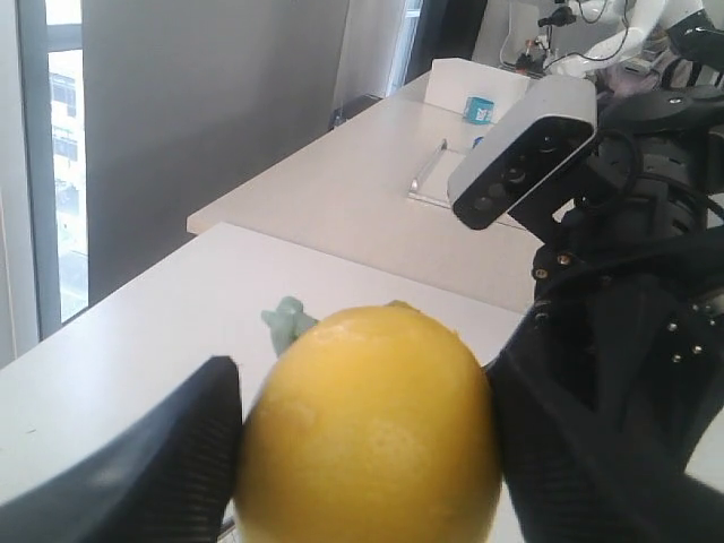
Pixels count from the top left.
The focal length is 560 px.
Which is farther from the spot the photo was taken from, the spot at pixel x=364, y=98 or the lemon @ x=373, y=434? the spot at pixel x=364, y=98
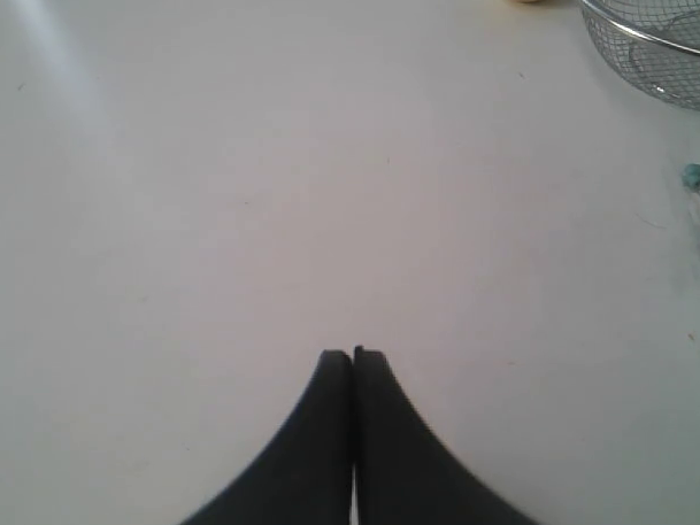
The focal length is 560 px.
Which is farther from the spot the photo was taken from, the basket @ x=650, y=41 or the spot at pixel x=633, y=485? the basket @ x=650, y=41
